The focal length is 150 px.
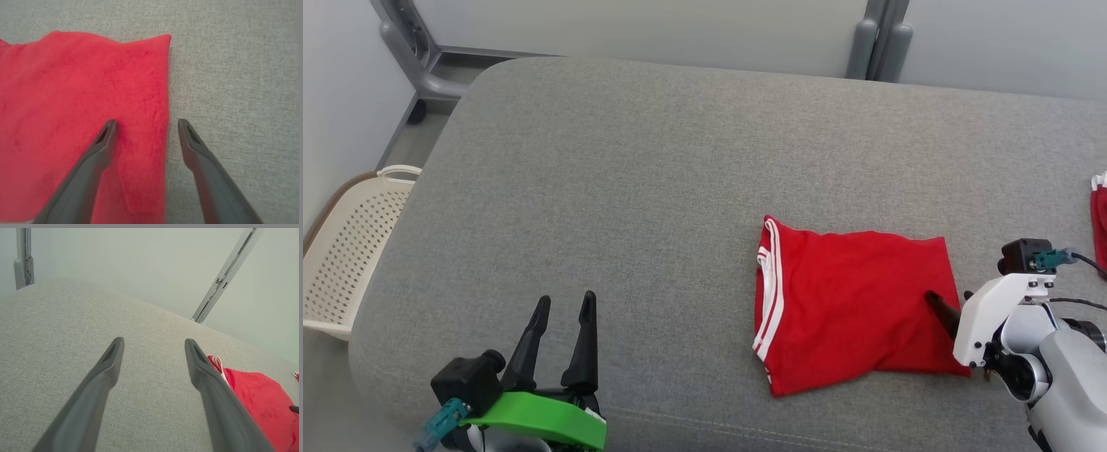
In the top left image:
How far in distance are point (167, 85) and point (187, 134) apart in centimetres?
4.4

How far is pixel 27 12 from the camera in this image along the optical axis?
0.19 metres

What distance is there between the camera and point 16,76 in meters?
0.13

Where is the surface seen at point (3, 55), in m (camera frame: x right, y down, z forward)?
(-0.141, -0.055, 0.136)

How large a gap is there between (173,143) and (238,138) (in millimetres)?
47

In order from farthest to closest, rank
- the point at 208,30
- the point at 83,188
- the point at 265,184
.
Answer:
the point at 208,30, the point at 265,184, the point at 83,188

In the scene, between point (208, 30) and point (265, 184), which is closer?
point (265, 184)

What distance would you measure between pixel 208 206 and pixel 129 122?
69mm

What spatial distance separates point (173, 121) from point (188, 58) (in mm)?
56

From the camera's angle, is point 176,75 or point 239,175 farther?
point 176,75

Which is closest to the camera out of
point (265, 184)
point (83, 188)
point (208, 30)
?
point (83, 188)

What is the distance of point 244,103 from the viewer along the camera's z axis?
12.0cm

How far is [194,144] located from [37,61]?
14.0 centimetres

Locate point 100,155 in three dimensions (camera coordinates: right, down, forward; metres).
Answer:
(-0.025, 0.022, 0.077)

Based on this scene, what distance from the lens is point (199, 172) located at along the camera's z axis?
0.239 feet

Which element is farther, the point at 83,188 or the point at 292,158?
the point at 292,158

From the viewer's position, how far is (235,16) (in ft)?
0.45

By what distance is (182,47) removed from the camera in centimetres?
13.7

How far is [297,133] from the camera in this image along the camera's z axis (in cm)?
11.1

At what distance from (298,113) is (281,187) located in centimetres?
5.4

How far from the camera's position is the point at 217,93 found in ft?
0.41

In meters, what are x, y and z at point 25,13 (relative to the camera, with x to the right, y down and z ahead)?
(-0.164, -0.131, 0.187)

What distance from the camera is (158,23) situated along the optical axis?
0.482 feet
